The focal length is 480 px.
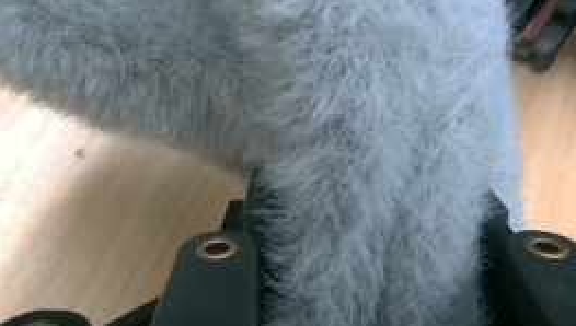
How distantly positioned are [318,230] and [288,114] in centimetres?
2.0

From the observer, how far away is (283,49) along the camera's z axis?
81mm

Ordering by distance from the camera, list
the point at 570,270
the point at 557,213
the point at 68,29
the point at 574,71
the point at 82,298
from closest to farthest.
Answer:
the point at 570,270
the point at 68,29
the point at 82,298
the point at 557,213
the point at 574,71

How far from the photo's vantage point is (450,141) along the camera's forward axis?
80mm

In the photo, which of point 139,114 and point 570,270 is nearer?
point 570,270

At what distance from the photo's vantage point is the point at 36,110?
0.602 ft

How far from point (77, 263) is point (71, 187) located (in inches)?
1.11

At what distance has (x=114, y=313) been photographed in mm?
162

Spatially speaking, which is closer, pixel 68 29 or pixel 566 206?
pixel 68 29

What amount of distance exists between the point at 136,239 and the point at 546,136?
23.3cm

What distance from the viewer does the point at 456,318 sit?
75 millimetres

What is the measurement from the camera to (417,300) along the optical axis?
7.5 centimetres

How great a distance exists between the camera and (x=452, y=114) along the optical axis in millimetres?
81

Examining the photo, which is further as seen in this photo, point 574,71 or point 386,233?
point 574,71

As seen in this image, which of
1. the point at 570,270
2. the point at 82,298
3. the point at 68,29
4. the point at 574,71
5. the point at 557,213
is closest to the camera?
the point at 570,270

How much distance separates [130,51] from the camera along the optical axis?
0.319ft

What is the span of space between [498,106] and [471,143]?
0.039 ft

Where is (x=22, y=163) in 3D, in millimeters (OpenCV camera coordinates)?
(-93, 0, 174)

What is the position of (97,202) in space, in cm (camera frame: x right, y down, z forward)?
(-6.8, 1.4, 17.6)

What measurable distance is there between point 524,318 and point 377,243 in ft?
0.080

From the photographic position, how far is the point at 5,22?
0.307 ft

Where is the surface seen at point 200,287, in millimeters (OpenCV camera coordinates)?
(-12, 17, 66)
